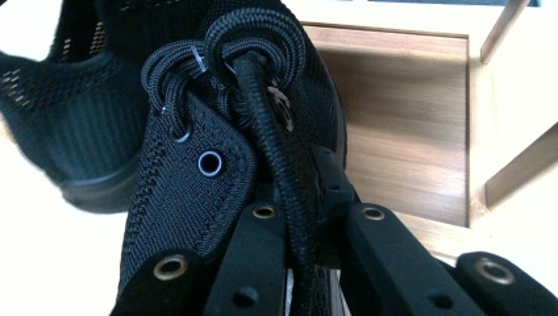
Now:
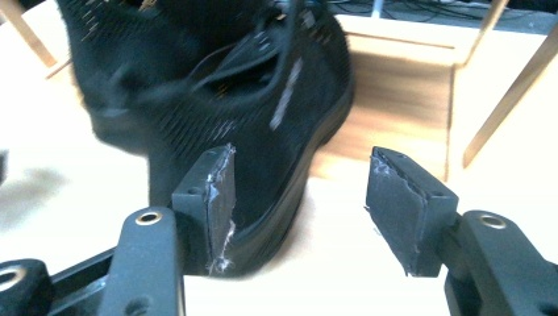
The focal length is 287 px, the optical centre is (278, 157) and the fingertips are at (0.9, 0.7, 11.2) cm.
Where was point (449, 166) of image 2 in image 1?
[471, 203]
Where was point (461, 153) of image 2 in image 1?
[483, 184]
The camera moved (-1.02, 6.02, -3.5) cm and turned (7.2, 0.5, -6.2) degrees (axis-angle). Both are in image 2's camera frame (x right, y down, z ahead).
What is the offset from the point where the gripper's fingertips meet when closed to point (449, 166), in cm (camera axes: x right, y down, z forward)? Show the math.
Match in image 1: (471, 203)
Lens distortion: small
Without the rotation = (471, 203) rotated by (-7.2, -0.5, 6.2) degrees = (466, 262)
Disparity in y = 262 − 166 = 96 px
Pixels from centre = 262 − 157 = 105 px
Depth = (focal length × move down − pixels from centre × move ahead) / disparity = (287 × 6.02 − 105 × (-3.5)) / 96 = (1727.74 − (-367.5)) / 96 = 2095.24 / 96 = 21.8 cm
Right of the camera ≈ 13.1 cm
Down from the camera ≈ 0.7 cm
From the fingertips = (right, down, depth) − fingertips = (13.1, 0.7, 21.8) − (0.9, 0.7, 11.2) = (12.2, 0.0, 10.6) cm
Would closing now pinch that exact spot? no
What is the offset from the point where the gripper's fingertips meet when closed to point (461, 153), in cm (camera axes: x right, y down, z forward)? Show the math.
Match in image 1: (483, 184)
Lens distortion: small
Without the rotation = (483, 184) rotated by (-7.2, -0.5, 6.2) degrees = (478, 243)
Disparity in y = 243 − 153 = 90 px
Pixels from centre = 243 − 157 = 86 px
Depth = (focal length × move down − pixels from centre × move ahead) / disparity = (287 × 6.02 − 86 × (-3.5)) / 90 = (1727.74 − (-301)) / 90 = 2028.74 / 90 = 22.5 cm
Right of the camera = (x − centre x) × depth / focal length = (461 − 278) × 22.5 / 287 = 14.3 cm
Down from the camera = (y − centre y) × depth / focal length = (153 − 157) × 22.5 / 287 = -0.3 cm
From the fingertips = (right, down, depth) − fingertips = (14.3, -0.3, 22.5) − (0.9, 0.7, 11.2) = (13.4, -1.0, 11.3) cm
Would closing now pinch that exact spot? no
